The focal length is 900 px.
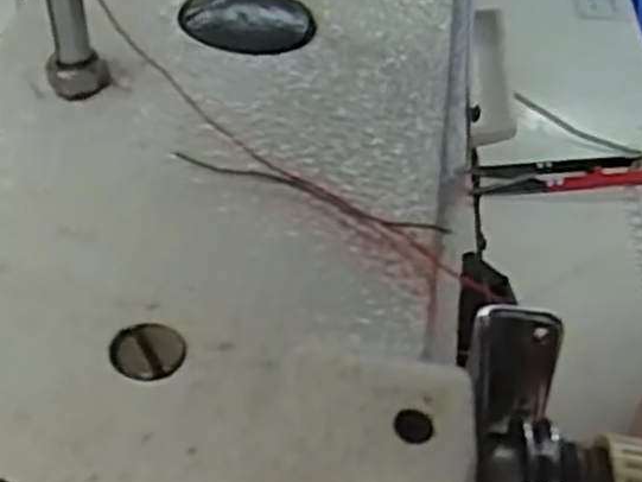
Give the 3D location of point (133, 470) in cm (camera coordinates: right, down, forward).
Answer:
(-1.7, 2.1, 8.1)

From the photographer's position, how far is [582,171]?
47.6 cm

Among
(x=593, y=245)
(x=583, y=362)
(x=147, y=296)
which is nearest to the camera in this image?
(x=147, y=296)

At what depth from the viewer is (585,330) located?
0.404m

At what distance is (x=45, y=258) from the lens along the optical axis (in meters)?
0.100

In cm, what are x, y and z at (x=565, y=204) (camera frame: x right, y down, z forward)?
(12.5, -1.8, 46.2)

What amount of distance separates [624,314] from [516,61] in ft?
0.863

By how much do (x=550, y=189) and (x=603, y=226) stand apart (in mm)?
34

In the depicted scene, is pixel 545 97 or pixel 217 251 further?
pixel 545 97

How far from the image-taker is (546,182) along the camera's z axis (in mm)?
469

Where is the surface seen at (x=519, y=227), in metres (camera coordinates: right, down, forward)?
(0.099, -0.007, 0.450)

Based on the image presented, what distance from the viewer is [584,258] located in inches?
17.19

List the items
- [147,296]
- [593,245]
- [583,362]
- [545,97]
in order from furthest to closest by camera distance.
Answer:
[545,97]
[593,245]
[583,362]
[147,296]

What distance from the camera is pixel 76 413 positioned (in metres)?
0.084

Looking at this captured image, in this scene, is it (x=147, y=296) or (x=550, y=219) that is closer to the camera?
(x=147, y=296)

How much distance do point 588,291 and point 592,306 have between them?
0.034 feet

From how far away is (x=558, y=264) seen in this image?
17.07 inches

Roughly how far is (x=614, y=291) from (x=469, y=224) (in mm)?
80

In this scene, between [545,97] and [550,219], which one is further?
[545,97]

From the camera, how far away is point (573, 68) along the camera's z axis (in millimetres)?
646

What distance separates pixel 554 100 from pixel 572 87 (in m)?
0.015

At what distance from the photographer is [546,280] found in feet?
1.403
